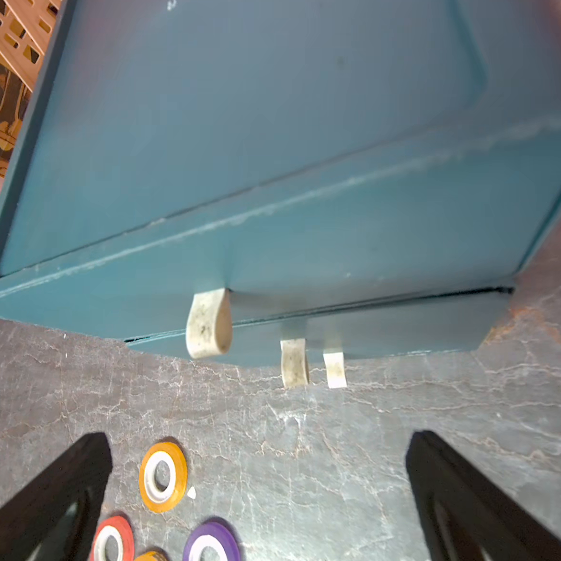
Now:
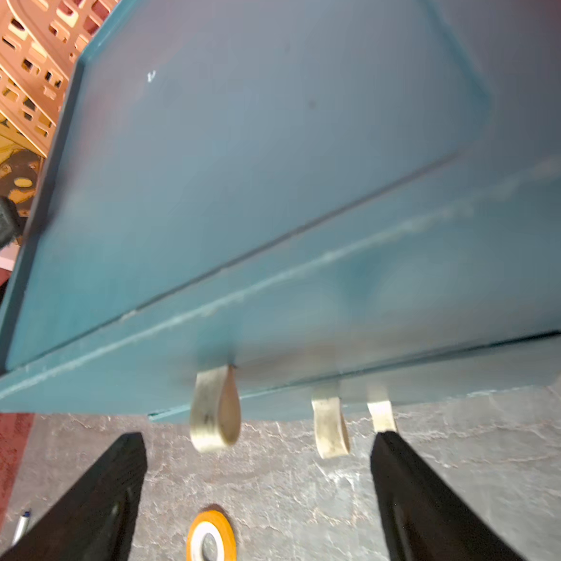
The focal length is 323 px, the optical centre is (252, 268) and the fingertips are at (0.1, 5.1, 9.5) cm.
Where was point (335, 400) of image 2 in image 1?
[301, 341]
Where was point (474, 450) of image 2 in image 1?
[405, 399]
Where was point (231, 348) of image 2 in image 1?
[230, 273]
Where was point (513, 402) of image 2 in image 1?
[442, 363]
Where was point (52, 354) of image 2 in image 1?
[66, 256]
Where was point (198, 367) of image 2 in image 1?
[197, 288]
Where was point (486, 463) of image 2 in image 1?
[413, 410]
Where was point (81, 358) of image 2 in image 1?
[103, 258]
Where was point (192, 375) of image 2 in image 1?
[189, 295]
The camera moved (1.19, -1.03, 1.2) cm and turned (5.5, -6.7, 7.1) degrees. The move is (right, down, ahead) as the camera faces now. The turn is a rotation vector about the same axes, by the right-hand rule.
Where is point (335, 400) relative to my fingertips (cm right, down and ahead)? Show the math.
Same point in image 1: (301, 341)
Lens distortion: small, but non-square pixels can throw off triangulation
Estimated depth ≈ 14.7 cm
Right of the camera ≈ 3.8 cm
Down from the camera ≈ 5.6 cm
From the fingertips = (right, down, depth) - fingertips = (3.8, 5.6, 14.7) - (0.1, 5.1, 9.5) = (3.7, 0.5, 5.2) cm
Between the fingers? no
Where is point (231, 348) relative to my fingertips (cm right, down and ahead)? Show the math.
Same point in image 1: (230, 273)
Lens distortion: small, but non-square pixels can throw off triangulation
Estimated depth ≈ 8.1 cm
Right of the camera = (x - centre x) · depth / focal length = (231 - 252) · 8.1 / 323 = -0.5 cm
Down from the camera = (y - centre y) · depth / focal length = (348 - 268) · 8.1 / 323 = 2.0 cm
From the fingertips = (right, down, depth) - fingertips = (-0.5, 2.0, 8.1) - (0.1, 5.1, 9.5) = (-0.6, -3.1, -1.4) cm
Between the fingers? no
